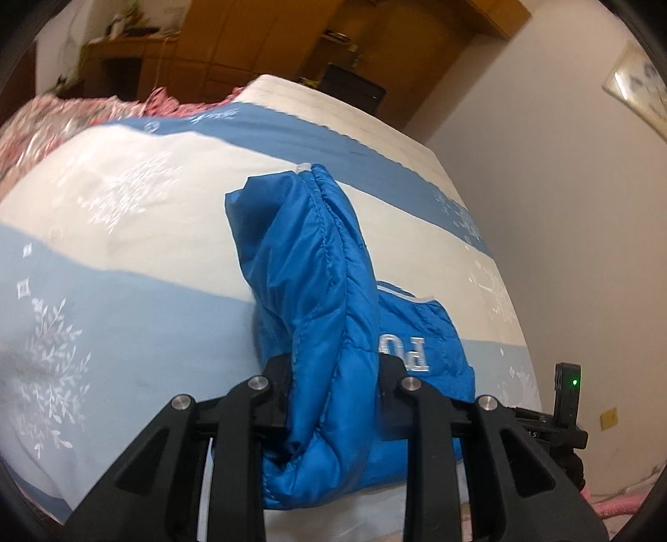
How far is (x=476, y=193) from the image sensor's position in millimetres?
1330

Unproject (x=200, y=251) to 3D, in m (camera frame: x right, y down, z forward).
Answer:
(-0.175, -0.031, 0.308)

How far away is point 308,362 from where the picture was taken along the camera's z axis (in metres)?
0.085

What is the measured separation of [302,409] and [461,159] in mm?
1911

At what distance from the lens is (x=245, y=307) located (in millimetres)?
298

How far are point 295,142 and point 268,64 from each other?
1.588 metres

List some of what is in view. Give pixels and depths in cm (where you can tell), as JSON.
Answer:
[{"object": "white wall", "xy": [542, 166]}, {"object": "floral quilt", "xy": [50, 121]}, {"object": "bed cover", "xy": [124, 200], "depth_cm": 28.1}, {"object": "jacket", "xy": [316, 292], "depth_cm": 9.7}]

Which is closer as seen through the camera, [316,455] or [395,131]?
[316,455]

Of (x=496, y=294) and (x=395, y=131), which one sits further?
(x=395, y=131)

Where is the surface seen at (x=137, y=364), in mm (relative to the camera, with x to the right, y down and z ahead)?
(-204, 94, 197)

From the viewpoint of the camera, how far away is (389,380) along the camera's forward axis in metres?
0.084

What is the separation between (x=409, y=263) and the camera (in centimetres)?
51.6

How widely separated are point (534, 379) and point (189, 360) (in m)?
0.868

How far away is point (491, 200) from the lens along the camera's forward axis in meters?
1.204

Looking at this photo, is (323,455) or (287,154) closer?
(323,455)

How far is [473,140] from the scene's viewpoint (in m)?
1.437

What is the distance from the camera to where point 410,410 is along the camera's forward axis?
0.070 m

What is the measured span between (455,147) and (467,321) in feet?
5.395
